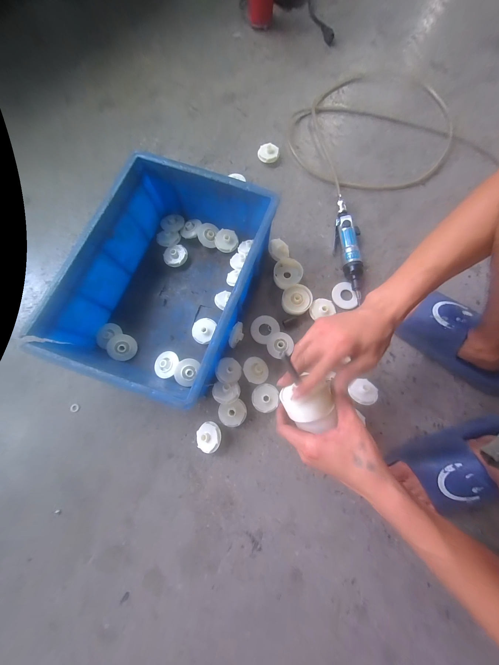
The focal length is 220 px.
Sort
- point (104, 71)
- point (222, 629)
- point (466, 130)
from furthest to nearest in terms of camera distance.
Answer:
1. point (104, 71)
2. point (466, 130)
3. point (222, 629)

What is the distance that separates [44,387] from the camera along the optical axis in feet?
1.572

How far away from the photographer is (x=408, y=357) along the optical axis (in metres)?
0.476

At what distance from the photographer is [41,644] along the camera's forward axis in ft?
1.288

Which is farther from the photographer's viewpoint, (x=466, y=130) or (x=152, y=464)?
(x=466, y=130)

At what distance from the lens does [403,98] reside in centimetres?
62.5

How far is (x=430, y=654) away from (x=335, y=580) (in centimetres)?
16.8

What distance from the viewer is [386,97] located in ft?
2.102

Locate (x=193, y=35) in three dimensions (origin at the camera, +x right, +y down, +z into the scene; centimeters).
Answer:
(-18.4, -96.8, 73.0)

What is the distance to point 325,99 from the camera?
644 mm

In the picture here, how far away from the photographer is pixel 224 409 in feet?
1.442

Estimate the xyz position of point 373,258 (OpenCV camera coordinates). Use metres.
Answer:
(0.292, -0.175, 0.528)

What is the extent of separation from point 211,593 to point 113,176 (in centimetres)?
95.6

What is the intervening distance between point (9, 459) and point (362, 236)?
35.96 inches

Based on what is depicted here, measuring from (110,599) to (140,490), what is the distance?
17.8 cm

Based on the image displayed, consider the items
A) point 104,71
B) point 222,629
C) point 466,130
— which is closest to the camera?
point 222,629

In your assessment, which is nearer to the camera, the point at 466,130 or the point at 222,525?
the point at 222,525

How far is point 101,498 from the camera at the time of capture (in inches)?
16.85

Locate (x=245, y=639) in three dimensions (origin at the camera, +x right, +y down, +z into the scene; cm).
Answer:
(-0.7, 52.8, 38.5)

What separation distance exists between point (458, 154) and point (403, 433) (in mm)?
753

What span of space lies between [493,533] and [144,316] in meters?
0.796

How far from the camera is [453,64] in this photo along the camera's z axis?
68.5cm

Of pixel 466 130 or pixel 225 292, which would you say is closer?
pixel 225 292
